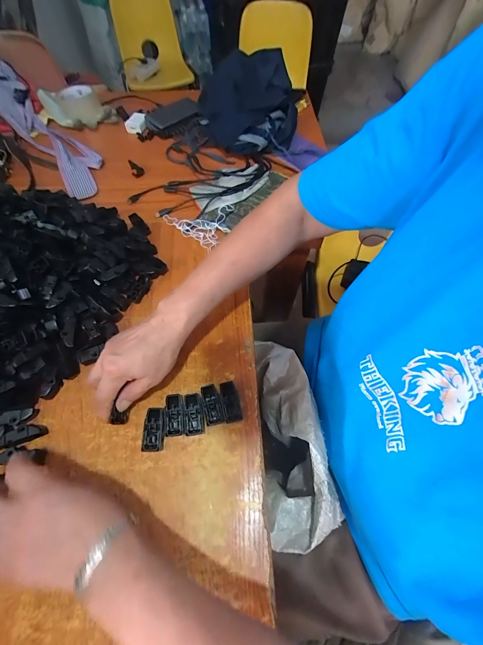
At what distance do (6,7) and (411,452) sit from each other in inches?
71.61

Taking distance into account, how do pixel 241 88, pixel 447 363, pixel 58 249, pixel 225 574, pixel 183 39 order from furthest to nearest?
pixel 183 39
pixel 241 88
pixel 58 249
pixel 225 574
pixel 447 363

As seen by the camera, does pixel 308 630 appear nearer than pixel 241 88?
Yes

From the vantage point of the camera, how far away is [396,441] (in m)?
0.245

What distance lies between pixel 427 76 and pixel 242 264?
0.225 meters

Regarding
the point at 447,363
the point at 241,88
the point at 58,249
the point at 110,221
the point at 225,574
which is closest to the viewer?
the point at 447,363

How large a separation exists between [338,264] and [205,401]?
2.166ft

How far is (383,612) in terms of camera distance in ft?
1.083

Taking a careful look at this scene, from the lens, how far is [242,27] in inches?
52.49

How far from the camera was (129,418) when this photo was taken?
1.188 feet

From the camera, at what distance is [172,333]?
0.323 metres

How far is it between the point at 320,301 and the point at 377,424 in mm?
571

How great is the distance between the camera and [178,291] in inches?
13.39

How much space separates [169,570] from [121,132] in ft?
2.638

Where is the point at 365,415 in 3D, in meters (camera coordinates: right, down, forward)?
(0.124, 0.093, 0.281)

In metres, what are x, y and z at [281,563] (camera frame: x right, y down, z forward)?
(0.050, 0.304, 0.355)

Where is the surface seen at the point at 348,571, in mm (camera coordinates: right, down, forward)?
(129, 302, 342)

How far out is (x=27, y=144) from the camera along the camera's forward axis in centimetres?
61.9

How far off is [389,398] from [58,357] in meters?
0.397

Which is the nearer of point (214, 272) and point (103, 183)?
point (214, 272)

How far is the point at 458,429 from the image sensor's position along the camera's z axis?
0.675ft

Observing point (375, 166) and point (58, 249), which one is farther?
point (58, 249)

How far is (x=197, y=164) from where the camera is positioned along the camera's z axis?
2.047 ft
